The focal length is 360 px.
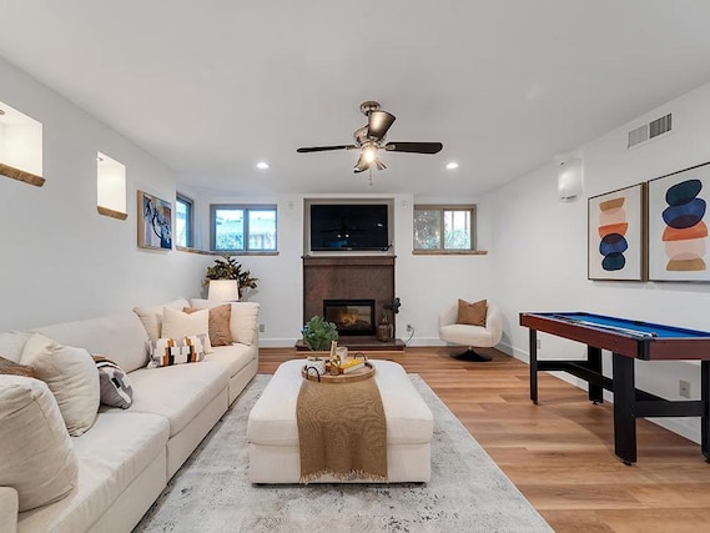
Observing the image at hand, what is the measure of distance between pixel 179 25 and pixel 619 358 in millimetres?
3242

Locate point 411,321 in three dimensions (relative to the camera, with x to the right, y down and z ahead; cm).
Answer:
(89, 89, 589)

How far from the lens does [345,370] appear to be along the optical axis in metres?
2.59

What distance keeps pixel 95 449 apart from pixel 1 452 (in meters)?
0.53

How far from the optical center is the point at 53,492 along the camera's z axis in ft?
3.82

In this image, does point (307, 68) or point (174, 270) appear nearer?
point (307, 68)

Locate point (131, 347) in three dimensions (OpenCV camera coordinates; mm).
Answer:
(-1715, 621, 2696)

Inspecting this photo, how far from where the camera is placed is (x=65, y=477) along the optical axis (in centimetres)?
121

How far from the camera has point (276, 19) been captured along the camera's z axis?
1.78 metres

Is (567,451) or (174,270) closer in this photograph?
(567,451)

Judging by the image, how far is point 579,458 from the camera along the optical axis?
239cm

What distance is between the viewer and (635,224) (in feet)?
10.2

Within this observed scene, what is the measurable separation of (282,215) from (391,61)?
3881 millimetres

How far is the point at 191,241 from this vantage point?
5638mm

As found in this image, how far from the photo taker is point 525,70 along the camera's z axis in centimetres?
229

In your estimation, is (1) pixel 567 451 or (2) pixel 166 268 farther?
(2) pixel 166 268

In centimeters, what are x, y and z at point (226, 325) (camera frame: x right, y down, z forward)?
(-136, 62, 374)

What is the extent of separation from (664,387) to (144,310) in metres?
4.34

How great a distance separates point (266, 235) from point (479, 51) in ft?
14.8

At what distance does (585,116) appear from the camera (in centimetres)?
303

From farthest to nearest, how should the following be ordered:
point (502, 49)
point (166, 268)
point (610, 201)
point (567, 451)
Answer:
point (166, 268)
point (610, 201)
point (567, 451)
point (502, 49)

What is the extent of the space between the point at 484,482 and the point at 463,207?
192 inches

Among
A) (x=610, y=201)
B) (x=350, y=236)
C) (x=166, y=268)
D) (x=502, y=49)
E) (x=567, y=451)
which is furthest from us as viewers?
(x=350, y=236)
